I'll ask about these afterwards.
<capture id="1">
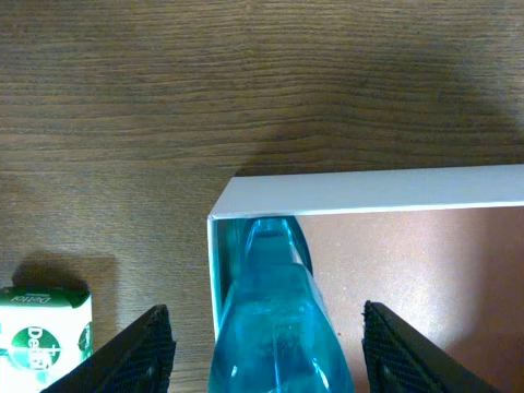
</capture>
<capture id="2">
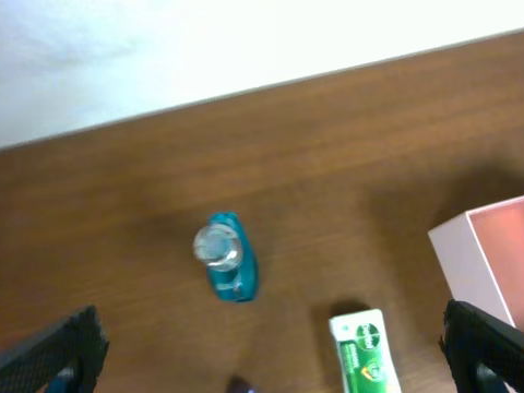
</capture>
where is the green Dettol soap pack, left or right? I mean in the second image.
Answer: Right
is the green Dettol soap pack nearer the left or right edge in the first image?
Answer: Left
